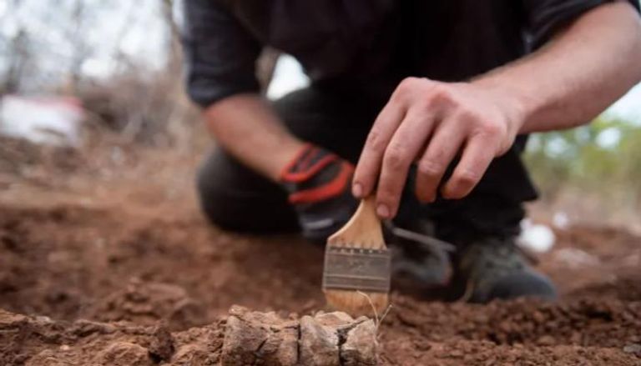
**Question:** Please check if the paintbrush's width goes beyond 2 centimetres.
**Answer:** yep

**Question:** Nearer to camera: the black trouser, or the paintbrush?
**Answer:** the paintbrush

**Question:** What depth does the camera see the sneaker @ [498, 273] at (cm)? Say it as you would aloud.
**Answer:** one hundred seven centimetres

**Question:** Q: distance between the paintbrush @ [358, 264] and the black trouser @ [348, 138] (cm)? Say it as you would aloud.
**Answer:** thirty-nine centimetres

